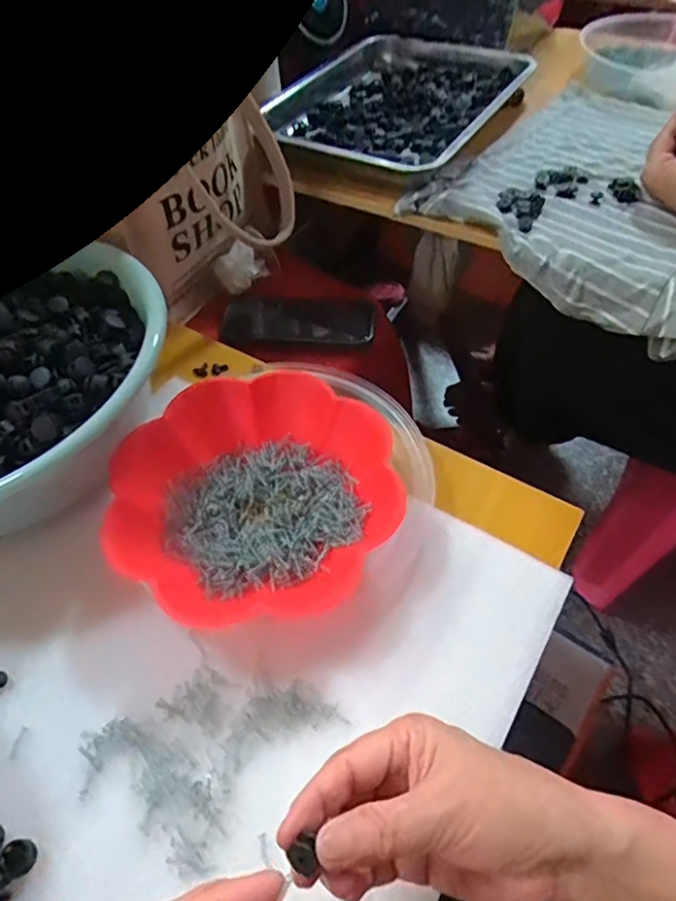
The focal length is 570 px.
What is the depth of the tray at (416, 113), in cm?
74.0
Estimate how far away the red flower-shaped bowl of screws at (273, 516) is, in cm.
42.4
